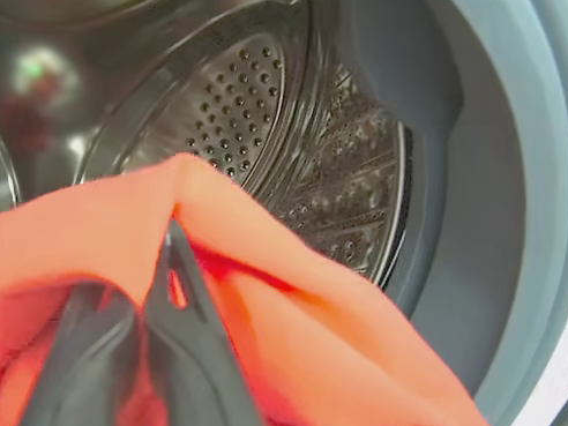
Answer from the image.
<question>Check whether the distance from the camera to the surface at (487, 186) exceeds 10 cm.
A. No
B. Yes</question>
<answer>B</answer>
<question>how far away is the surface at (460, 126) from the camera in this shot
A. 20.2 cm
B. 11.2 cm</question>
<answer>A</answer>
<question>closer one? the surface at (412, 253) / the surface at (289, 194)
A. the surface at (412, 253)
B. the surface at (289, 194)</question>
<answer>A</answer>
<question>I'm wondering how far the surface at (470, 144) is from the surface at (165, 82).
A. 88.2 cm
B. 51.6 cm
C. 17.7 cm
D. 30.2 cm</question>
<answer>D</answer>
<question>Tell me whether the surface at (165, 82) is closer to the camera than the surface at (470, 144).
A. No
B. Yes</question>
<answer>A</answer>
